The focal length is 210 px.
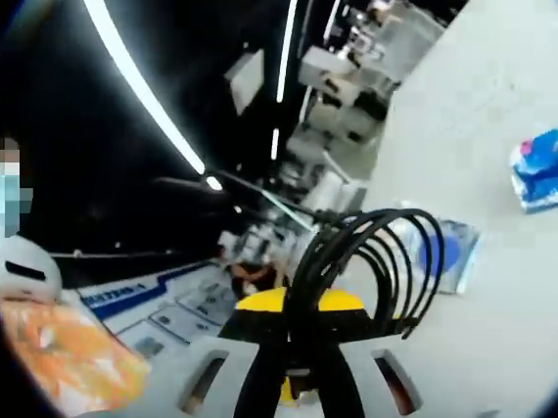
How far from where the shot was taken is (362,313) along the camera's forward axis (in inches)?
3.08

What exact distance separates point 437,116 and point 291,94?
4816 millimetres

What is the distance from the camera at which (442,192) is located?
0.342 metres

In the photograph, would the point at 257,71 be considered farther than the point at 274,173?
No

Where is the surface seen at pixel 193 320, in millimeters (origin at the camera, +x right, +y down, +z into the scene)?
(-1205, 1554, 2401)

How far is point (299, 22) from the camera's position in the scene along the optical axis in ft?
10.068

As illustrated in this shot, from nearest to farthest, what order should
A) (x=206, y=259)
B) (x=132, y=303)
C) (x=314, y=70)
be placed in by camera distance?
(x=132, y=303)
(x=314, y=70)
(x=206, y=259)

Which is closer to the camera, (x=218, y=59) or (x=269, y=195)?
(x=269, y=195)

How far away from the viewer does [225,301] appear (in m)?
3.591

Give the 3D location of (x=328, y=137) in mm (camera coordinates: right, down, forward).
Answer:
(1182, -1723, 4697)

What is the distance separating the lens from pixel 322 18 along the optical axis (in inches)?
116.86

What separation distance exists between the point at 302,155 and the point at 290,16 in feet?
11.103

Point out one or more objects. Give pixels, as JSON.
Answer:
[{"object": "coiled black cable", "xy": [372, 259]}]

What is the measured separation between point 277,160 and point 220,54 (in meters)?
3.353

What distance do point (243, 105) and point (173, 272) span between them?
3.508 m

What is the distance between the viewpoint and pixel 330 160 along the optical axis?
64.46 inches

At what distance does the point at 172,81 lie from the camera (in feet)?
6.557

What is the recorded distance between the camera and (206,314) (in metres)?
2.740
